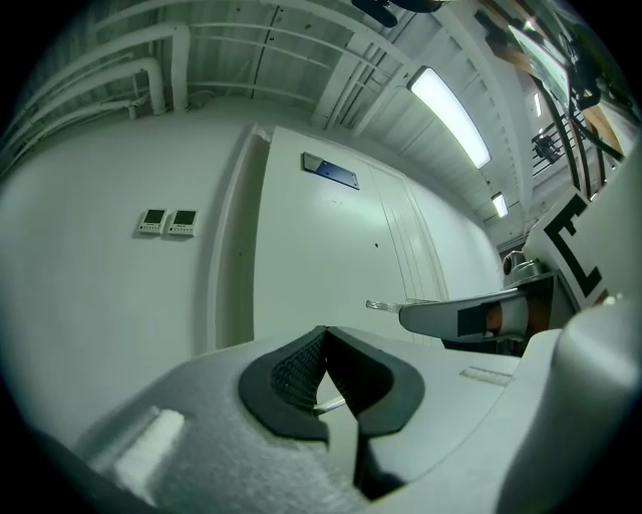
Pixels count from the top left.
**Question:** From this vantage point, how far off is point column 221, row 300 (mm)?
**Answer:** 317

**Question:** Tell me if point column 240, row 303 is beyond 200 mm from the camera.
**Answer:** Yep.

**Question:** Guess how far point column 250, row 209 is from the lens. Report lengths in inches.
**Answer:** 17.1

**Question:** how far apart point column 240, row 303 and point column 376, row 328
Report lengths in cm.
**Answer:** 38.8

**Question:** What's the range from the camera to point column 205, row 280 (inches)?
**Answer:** 12.6

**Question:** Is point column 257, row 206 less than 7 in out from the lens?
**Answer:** Nope.

